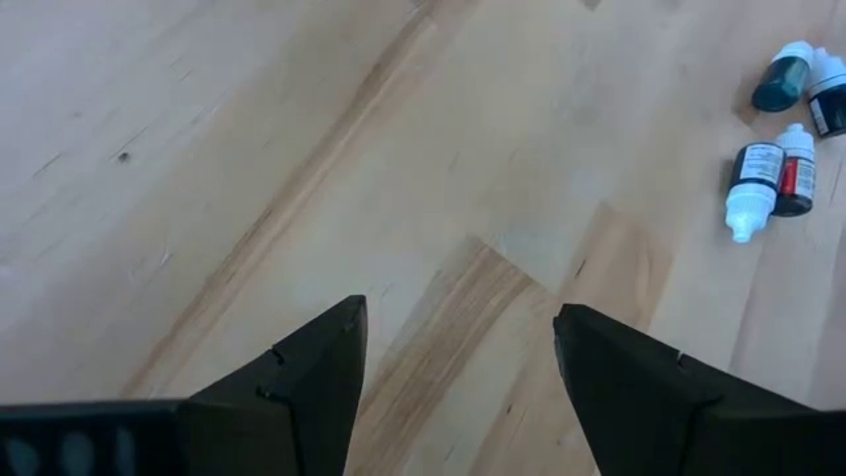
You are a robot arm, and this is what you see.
Is moving left what the small bottle at pixel (759, 163) must do to come in line with the stationary gripper? True or false?
True
Is the white cap at pixel (750, 202) positioned on the left of my jaws? True or false?
False
If the goal is to close the gap to the small bottle at pixel (759, 163), should the gripper travel up or down in the image?
Up
